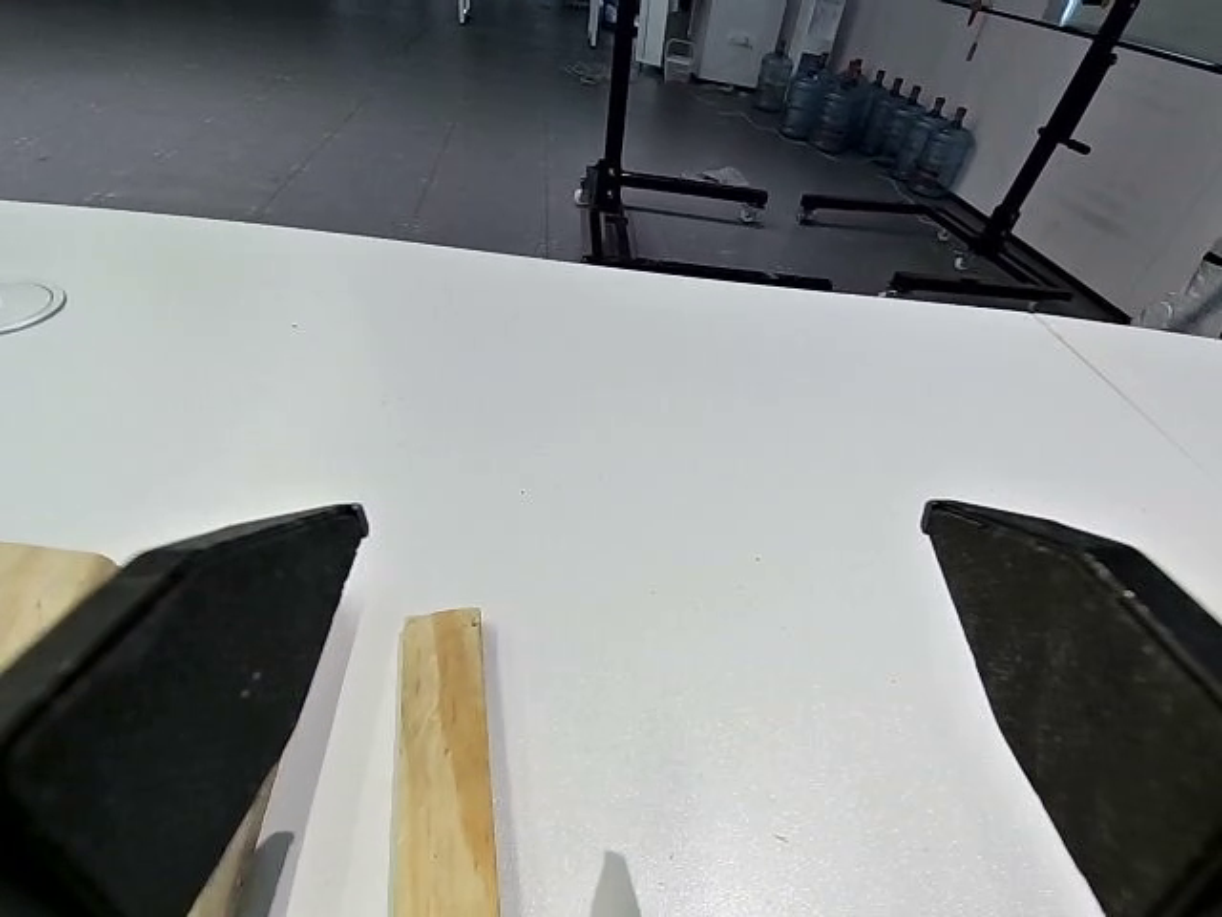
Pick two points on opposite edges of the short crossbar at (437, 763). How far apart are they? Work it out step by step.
Actual size ≈ 2.5 cm
Endpoints: (396, 763), (489, 763)
Size in pixels = 489 − 396 = 93 px
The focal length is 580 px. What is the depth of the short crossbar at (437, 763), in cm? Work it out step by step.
Depth = focal length × actual size / size in pixels = 580 × 2.5 / 93 = 15.6 cm
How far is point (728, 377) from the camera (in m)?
0.35
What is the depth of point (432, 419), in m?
0.28
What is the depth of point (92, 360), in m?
0.28
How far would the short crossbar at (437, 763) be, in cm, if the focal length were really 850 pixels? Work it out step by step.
Depth = focal length × actual size / size in pixels = 850 × 2.5 / 93 = 22.8 cm
